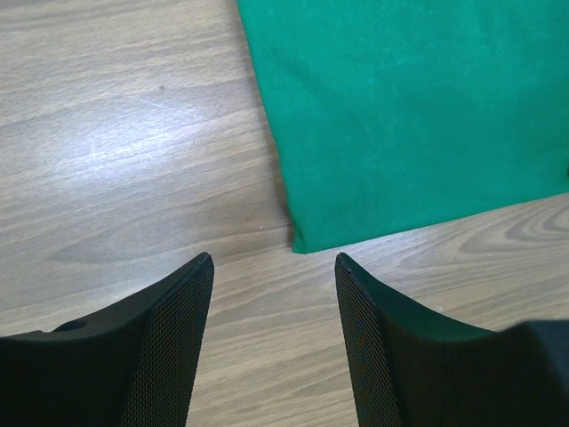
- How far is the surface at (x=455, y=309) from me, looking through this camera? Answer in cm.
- about 25.0 centimeters
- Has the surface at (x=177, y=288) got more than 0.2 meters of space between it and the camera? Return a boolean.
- false
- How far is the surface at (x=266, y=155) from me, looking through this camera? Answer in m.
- about 0.212 meters
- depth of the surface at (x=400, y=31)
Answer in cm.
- about 20.1 centimeters
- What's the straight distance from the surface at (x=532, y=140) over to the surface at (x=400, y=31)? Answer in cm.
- about 11.6 centimeters
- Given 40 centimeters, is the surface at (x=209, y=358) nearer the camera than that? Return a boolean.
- true
